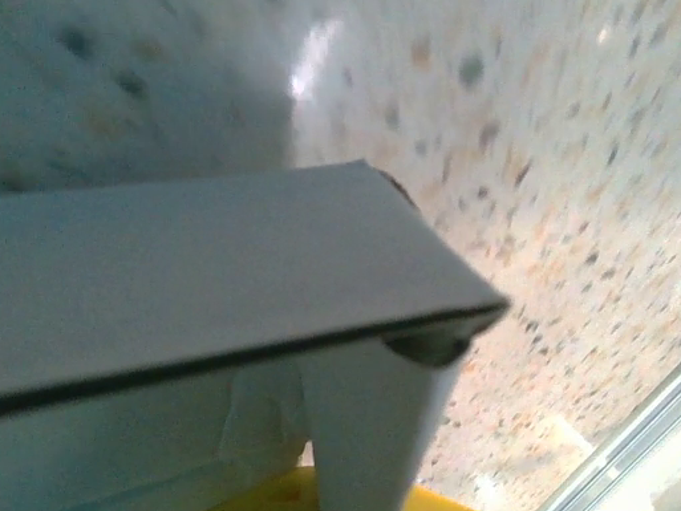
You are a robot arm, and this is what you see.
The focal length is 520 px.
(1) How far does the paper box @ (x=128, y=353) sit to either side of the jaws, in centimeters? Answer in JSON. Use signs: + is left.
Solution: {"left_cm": 1.6}
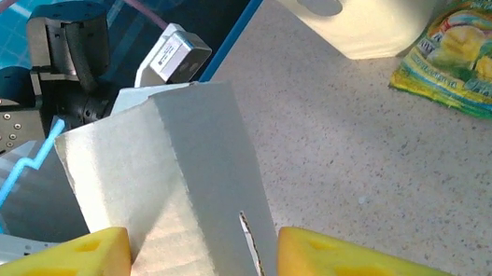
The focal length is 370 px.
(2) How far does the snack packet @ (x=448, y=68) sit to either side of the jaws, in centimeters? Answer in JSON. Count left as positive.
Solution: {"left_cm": -23.7}
